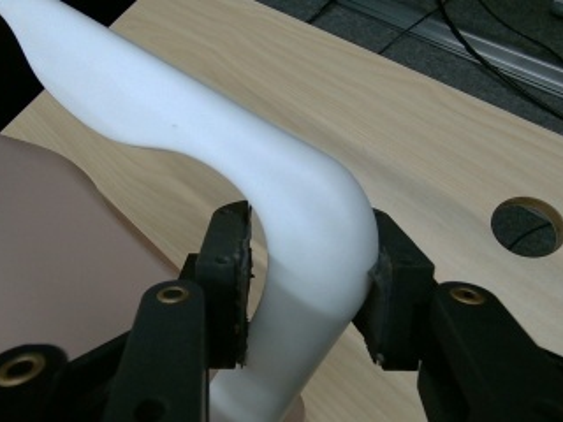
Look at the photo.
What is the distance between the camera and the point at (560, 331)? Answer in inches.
10.6 inches
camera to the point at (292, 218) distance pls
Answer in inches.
3.2 inches
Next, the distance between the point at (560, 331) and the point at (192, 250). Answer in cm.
29.1 centimeters
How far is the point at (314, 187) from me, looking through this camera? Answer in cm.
8.0 centimeters
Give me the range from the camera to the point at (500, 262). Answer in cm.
29.4 centimeters
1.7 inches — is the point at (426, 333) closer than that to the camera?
No
